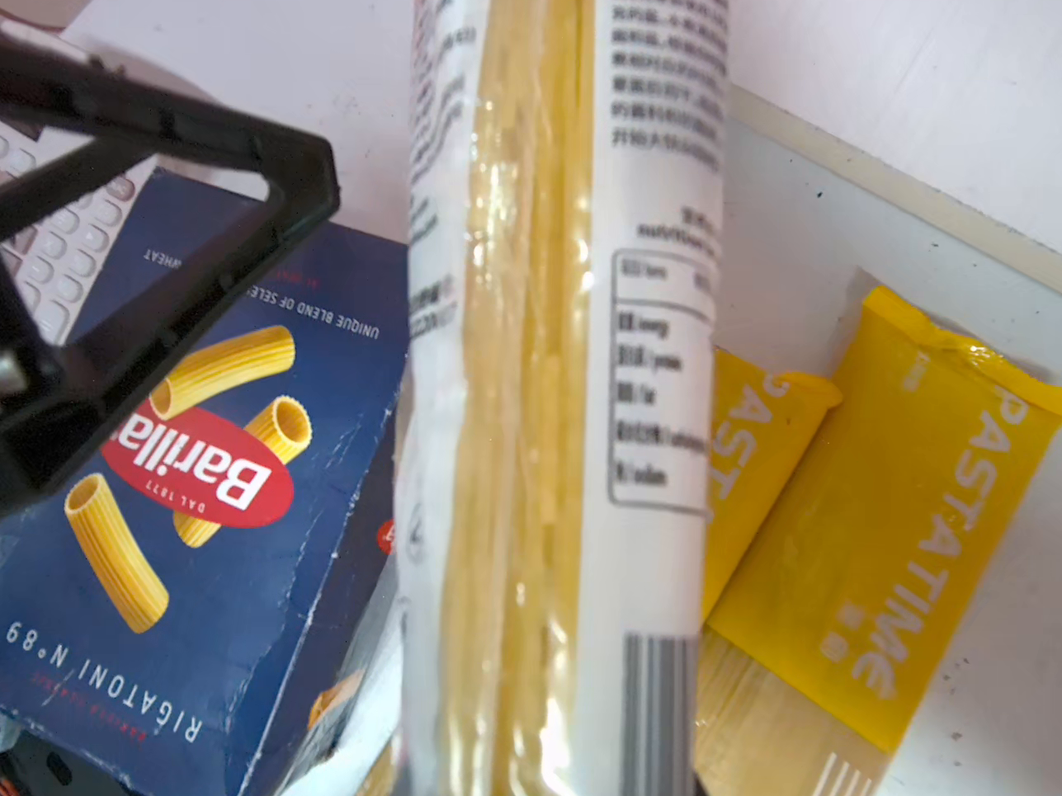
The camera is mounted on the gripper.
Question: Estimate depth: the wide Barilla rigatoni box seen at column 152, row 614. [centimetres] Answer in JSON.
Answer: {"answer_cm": 20.0}

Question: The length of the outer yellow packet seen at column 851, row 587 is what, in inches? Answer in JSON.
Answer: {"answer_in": 6.1}

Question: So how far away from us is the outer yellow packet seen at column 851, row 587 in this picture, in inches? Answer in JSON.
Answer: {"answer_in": 8.5}

